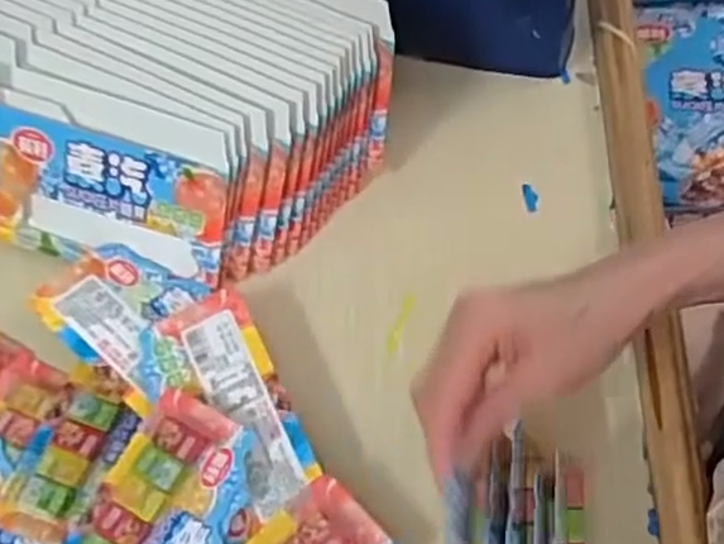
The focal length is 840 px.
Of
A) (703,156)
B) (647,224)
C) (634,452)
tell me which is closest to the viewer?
(634,452)

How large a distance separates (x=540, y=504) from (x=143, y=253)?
0.28 m

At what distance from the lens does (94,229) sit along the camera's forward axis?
1.747ft

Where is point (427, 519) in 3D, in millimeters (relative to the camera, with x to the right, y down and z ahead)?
(36, 135, 447)

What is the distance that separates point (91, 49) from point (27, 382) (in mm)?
199

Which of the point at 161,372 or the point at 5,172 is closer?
the point at 161,372

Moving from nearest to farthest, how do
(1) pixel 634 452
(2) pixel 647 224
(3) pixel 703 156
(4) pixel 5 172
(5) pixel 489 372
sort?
(5) pixel 489 372
(1) pixel 634 452
(2) pixel 647 224
(4) pixel 5 172
(3) pixel 703 156

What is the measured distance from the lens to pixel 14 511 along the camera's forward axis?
0.47 meters

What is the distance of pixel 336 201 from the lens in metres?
0.54

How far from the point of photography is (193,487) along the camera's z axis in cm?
43.6

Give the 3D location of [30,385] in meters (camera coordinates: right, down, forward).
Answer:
(-0.192, 0.068, 0.512)

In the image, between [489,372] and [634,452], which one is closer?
[489,372]

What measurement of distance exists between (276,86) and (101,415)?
209 mm

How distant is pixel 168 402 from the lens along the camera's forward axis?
0.46 m

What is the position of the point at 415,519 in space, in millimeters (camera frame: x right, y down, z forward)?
(29, 135, 447)

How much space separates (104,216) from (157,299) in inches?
2.40

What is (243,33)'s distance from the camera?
1.671 ft

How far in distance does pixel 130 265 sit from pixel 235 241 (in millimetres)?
65

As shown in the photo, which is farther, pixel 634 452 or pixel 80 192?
pixel 80 192

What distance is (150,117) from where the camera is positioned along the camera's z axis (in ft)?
1.66

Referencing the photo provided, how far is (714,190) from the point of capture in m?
0.62

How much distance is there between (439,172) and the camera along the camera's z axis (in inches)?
21.45

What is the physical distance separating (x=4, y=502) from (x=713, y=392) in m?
0.42
